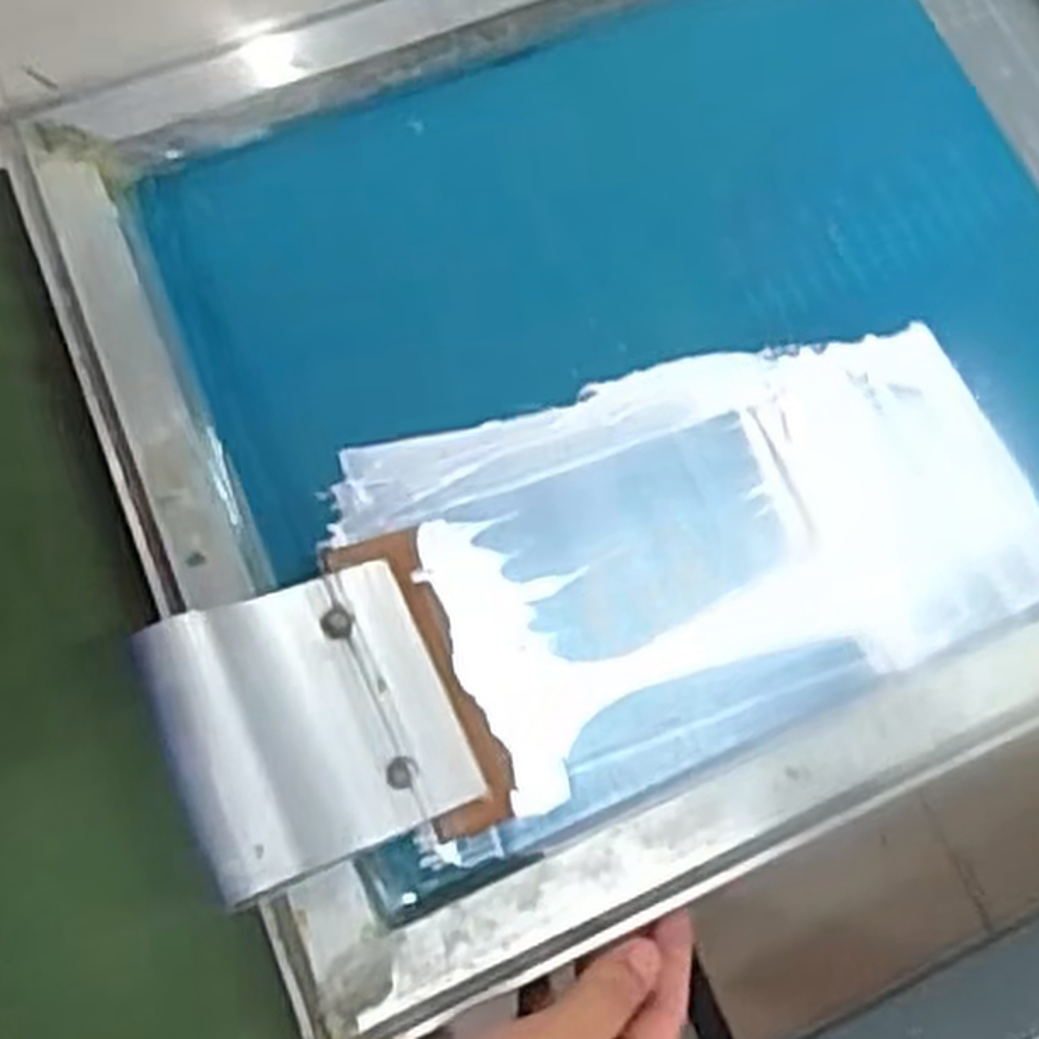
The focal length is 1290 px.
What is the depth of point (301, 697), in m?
0.47
